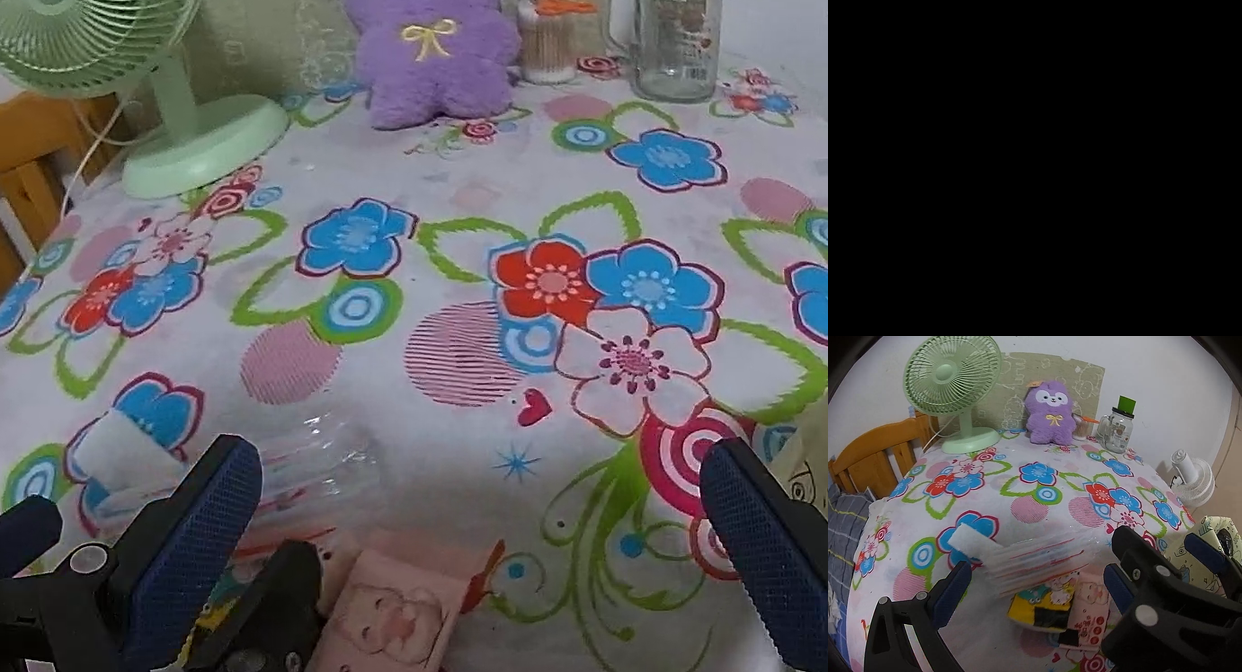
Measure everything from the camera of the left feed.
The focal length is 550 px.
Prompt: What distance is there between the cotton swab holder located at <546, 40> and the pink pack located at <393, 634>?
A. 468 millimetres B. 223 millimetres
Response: A.

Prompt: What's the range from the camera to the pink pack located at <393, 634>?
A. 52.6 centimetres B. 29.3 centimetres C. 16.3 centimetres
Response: C.

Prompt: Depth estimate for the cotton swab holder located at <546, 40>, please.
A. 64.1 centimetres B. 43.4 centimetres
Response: B.

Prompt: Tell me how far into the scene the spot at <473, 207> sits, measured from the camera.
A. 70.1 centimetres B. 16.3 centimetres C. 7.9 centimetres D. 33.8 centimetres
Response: D.

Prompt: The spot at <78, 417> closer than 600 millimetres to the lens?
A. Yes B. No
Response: A.

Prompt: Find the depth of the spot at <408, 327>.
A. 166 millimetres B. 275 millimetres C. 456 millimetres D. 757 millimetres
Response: B.

